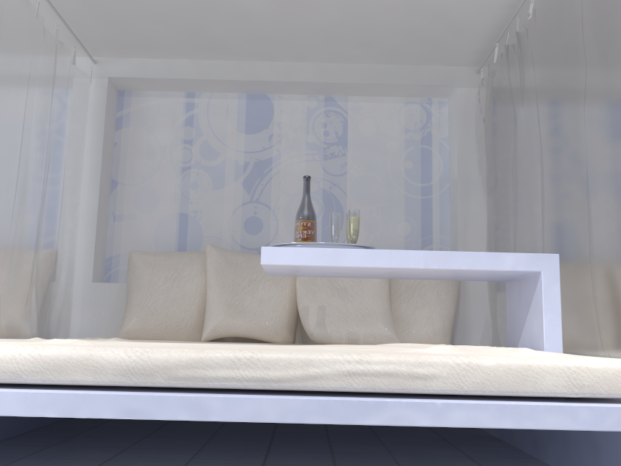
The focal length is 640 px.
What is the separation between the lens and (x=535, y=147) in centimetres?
278

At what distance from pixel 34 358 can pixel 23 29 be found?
6.11 ft

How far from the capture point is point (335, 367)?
1449 mm

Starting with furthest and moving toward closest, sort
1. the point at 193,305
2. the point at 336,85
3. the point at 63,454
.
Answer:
the point at 336,85 > the point at 193,305 > the point at 63,454

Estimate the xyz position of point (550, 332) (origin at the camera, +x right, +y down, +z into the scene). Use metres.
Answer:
(0.84, 0.35, 2.23)

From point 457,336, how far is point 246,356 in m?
2.21

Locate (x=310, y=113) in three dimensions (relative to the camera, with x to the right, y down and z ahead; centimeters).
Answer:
(0, -72, 384)

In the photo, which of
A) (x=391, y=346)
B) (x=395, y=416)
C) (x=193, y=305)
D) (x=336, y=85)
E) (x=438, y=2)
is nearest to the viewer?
(x=395, y=416)

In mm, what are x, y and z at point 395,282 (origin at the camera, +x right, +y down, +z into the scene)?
(455, 267, 3404)

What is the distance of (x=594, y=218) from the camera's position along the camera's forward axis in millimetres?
2092

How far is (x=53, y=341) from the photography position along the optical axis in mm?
1774

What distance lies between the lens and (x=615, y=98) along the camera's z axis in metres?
2.04

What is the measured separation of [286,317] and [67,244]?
47.6 inches

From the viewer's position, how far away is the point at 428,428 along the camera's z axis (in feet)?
10.4

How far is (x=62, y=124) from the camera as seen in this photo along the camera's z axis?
3.19 m

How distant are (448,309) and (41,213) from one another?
2074 millimetres

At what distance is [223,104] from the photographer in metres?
3.85

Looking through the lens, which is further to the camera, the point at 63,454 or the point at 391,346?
the point at 63,454

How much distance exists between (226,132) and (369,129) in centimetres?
85

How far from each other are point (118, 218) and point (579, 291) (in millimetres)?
2556

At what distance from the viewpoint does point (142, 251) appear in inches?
138

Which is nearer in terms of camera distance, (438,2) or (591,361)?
(591,361)

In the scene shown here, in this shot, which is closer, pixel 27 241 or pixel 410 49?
pixel 27 241
